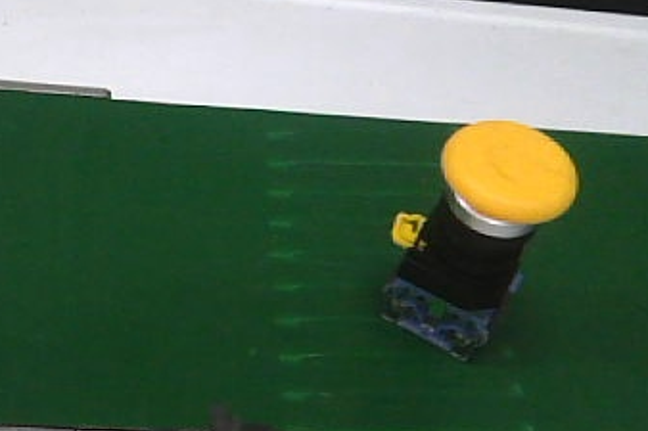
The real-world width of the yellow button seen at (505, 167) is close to 4cm.
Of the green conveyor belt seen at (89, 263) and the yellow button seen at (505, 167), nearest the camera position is the yellow button.
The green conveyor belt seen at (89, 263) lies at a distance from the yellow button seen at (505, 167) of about 14cm.
